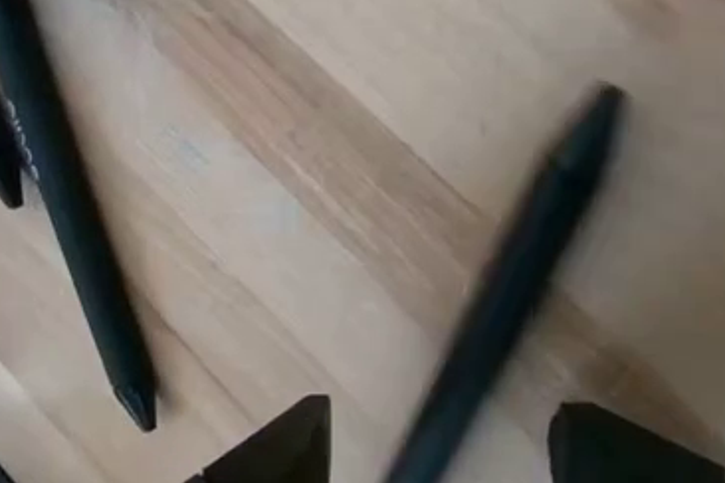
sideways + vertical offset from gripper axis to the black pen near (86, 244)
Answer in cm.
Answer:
Move the gripper 7.2 cm left and 2.2 cm up.
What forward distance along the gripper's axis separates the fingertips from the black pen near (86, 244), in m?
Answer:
0.032 m forward.
